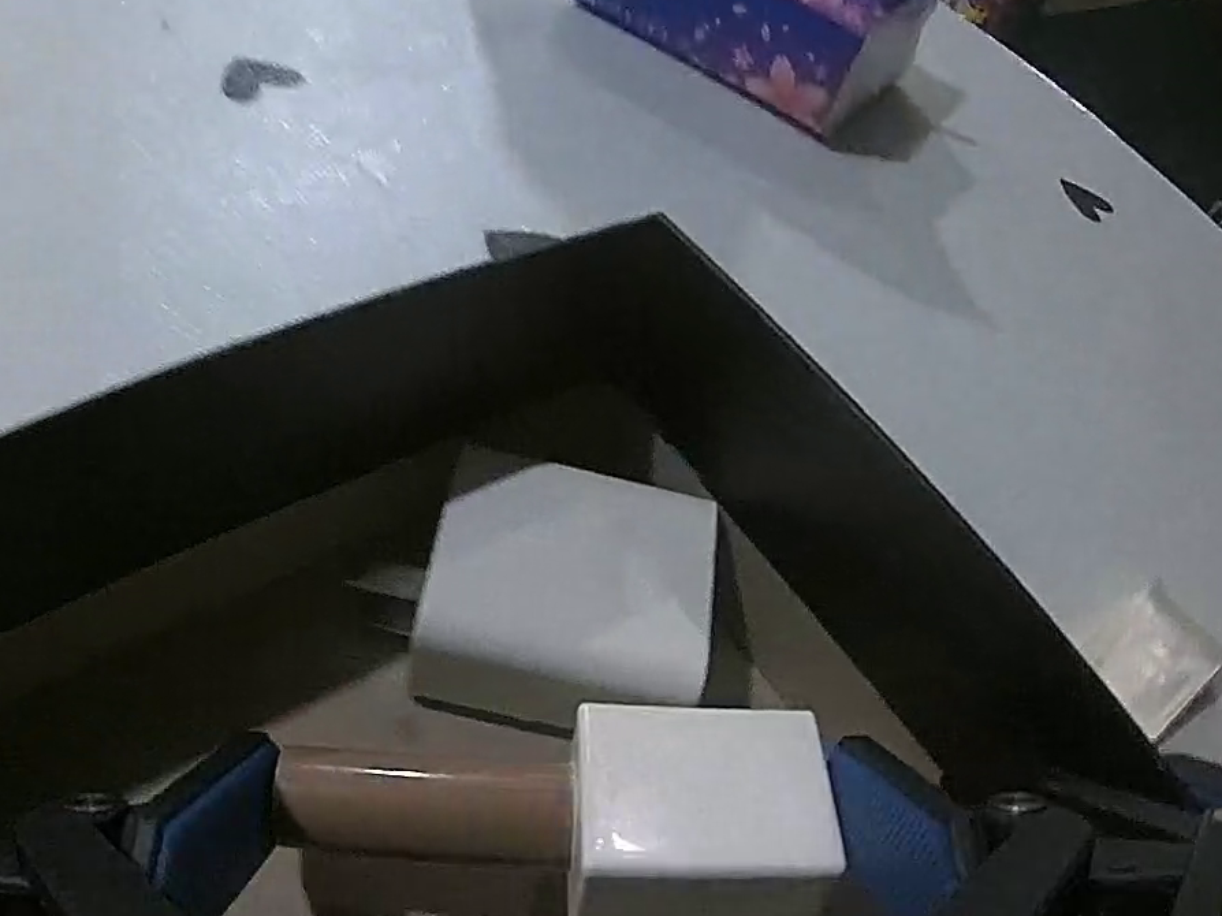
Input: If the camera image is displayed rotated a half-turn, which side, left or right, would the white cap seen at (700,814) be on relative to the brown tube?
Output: Left.
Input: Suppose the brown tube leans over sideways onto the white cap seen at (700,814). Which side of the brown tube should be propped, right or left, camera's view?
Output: Right.
